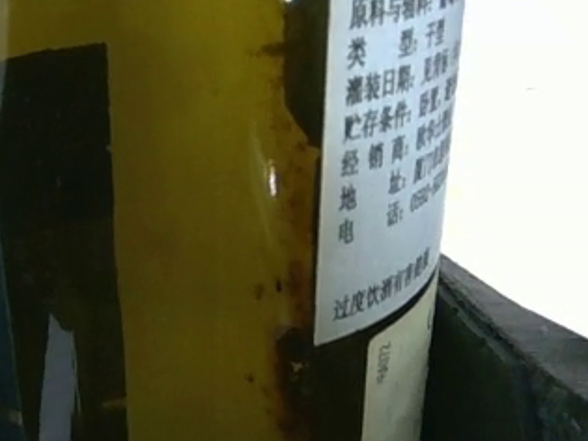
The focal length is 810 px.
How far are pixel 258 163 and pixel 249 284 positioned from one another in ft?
0.042

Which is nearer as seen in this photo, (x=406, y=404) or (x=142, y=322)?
(x=142, y=322)

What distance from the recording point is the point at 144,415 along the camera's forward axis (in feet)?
0.276

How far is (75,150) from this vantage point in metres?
0.073

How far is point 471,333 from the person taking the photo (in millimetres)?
115

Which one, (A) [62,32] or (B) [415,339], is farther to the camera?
(B) [415,339]

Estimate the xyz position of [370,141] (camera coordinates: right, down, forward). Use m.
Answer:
(0.007, -0.008, 0.081)

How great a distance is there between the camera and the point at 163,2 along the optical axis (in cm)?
6.9

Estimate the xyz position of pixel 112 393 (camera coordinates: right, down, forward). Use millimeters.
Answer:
(-19, 18, 82)

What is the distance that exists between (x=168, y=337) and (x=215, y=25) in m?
0.031

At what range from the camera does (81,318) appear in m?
0.079

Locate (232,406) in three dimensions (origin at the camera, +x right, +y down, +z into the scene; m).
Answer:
(-0.007, 0.019, 0.086)

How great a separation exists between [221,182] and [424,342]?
0.045 metres

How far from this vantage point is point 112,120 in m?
0.072

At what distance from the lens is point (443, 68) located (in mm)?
87

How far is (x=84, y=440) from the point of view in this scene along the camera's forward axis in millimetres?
84

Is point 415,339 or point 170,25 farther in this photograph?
point 415,339

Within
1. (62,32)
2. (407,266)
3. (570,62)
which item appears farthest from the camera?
(570,62)

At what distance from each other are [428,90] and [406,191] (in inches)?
0.42

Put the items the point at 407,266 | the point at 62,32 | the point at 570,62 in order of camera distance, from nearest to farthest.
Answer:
the point at 62,32, the point at 407,266, the point at 570,62

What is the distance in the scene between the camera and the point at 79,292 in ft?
0.254

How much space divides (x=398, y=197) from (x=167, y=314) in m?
0.027
